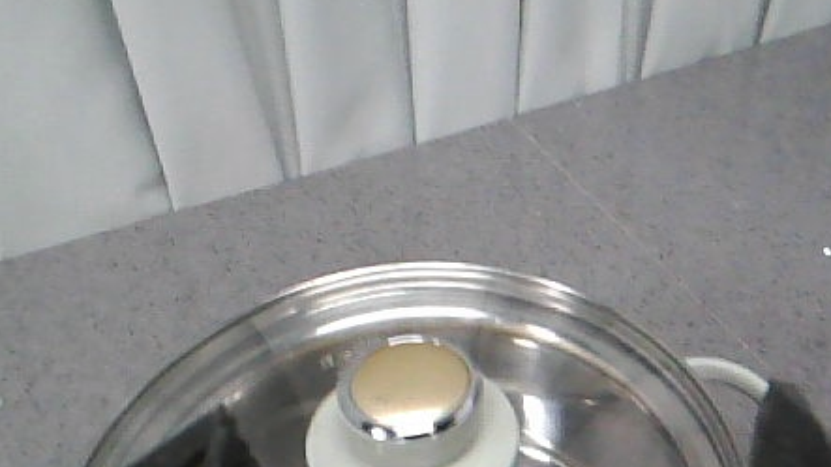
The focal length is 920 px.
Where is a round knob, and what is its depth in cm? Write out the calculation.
Position in the image: (409, 394)
Opposite edges: (340, 405), (475, 405)
Size in pixels = 475 − 340 = 135 px
Physical size ≈ 4.2 cm
Distance = focal length × physical size / size in pixels = 920 × 4.2 / 135 = 28.6 cm
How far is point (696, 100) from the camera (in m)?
0.794
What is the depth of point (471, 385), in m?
0.292
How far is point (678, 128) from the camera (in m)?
0.758
